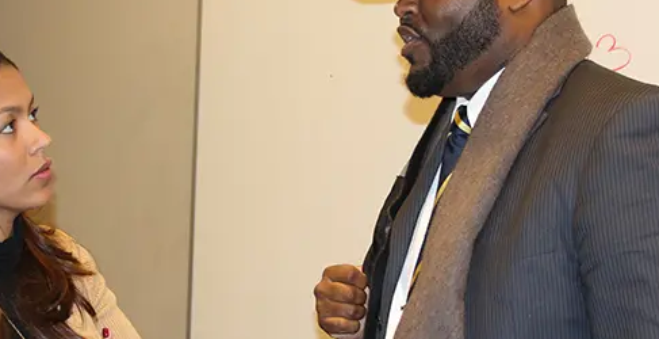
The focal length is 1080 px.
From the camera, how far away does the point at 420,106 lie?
8.25 feet

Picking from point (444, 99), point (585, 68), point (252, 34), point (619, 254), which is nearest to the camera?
point (619, 254)

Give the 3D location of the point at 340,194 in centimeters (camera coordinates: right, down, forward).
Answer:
(3, 6, 262)

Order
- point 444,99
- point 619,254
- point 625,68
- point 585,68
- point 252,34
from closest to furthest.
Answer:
point 619,254 → point 585,68 → point 444,99 → point 625,68 → point 252,34

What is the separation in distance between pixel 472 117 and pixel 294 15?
49.1 inches

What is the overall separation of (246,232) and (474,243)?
60.0 inches

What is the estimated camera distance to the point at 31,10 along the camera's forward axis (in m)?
3.32

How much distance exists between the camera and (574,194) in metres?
1.23

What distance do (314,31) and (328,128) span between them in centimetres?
24

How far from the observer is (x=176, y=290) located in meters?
2.95

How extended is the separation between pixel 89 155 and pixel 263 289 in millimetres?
744

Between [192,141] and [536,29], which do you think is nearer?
[536,29]

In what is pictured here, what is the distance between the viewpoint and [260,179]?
2771mm

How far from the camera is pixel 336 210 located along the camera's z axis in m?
2.63

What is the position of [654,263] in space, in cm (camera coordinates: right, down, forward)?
(34, 10, 115)

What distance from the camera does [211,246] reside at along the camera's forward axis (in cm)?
287

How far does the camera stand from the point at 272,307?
275 cm

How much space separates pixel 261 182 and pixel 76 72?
78 centimetres

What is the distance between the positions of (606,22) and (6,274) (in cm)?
130

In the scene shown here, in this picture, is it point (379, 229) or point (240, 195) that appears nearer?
point (379, 229)

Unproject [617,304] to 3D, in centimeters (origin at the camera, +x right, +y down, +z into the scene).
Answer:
(31, 14, 116)

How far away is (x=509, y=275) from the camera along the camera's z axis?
1.26m

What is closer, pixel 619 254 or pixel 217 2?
pixel 619 254
